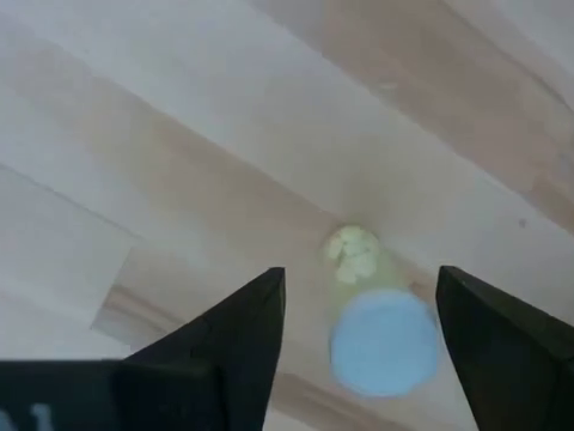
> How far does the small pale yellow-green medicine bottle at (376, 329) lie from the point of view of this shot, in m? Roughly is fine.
I'd estimate 0.09 m.
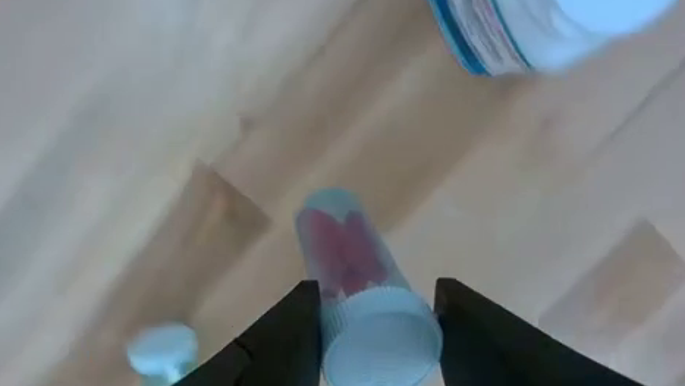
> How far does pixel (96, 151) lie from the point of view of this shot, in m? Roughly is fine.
I'd estimate 0.19 m.
